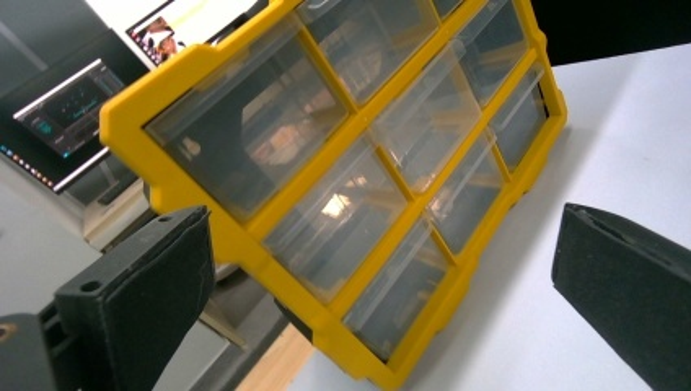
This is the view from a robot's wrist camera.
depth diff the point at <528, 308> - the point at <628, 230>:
239 millimetres
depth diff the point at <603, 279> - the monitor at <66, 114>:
-1287 millimetres
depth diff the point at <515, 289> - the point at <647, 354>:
264 millimetres
